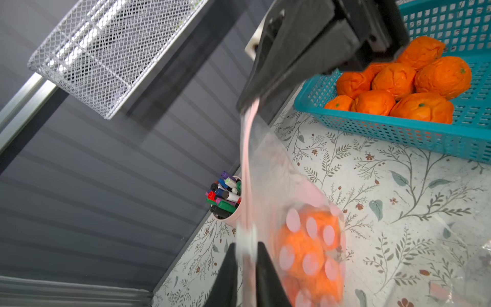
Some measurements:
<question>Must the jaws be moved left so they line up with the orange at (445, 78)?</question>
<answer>No.</answer>
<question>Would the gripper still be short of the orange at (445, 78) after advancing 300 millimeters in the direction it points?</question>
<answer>No.</answer>
